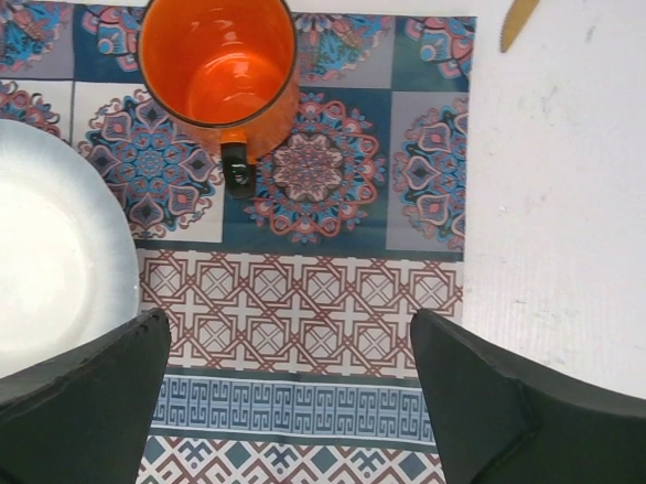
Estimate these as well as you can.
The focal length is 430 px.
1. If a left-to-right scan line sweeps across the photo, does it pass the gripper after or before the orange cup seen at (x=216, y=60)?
after
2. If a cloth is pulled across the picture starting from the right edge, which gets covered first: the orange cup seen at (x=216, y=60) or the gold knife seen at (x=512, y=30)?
the gold knife
